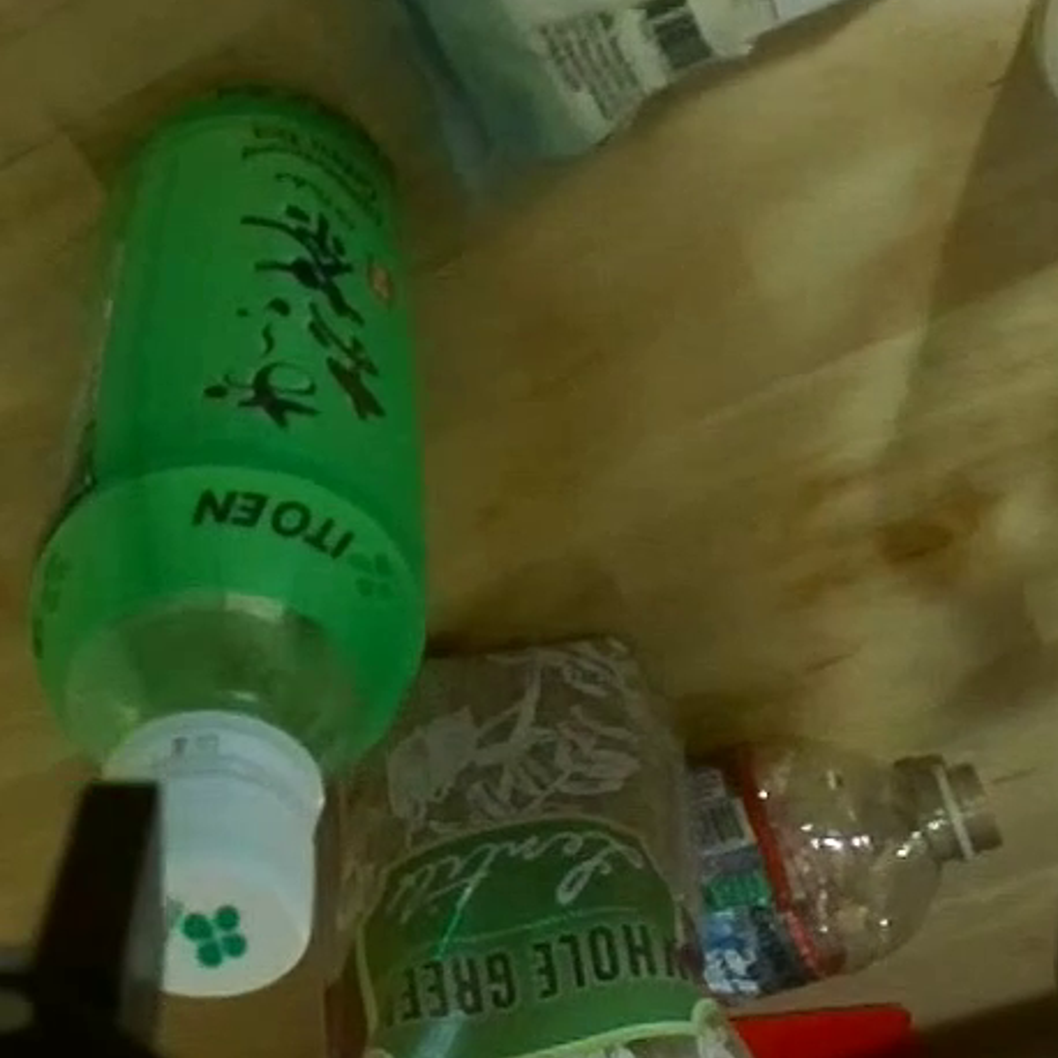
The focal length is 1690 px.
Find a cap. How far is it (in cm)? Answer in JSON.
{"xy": [243, 860], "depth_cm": 22.3}
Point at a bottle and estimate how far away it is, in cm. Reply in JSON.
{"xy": [255, 375], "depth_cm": 27.6}
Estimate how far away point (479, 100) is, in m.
0.33
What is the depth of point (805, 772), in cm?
48.3
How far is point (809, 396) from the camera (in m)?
0.42
